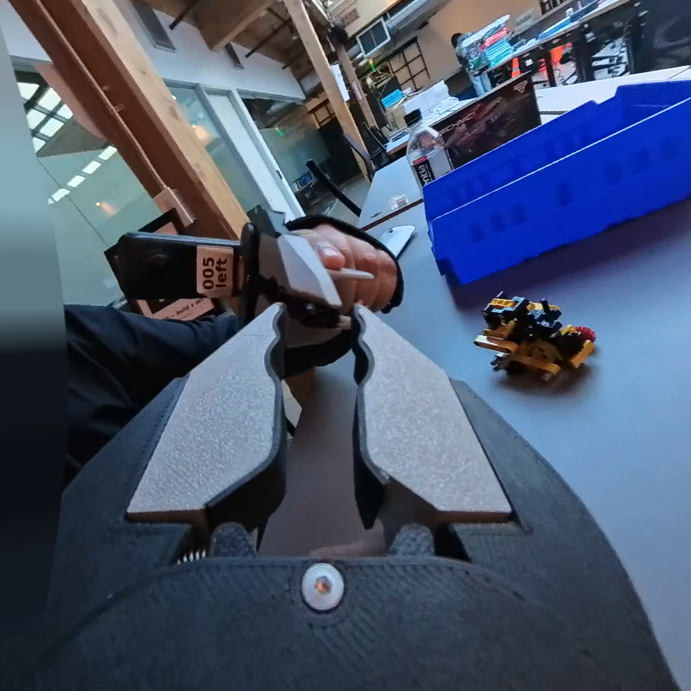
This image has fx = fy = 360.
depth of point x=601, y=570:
5.9 cm
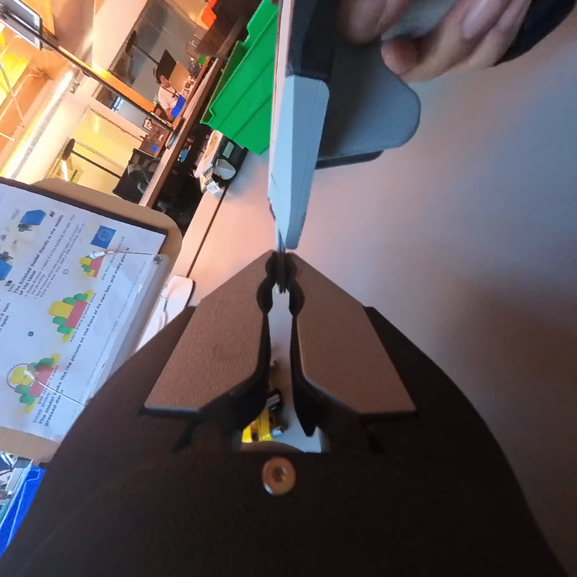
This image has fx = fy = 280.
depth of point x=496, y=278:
13.1 cm
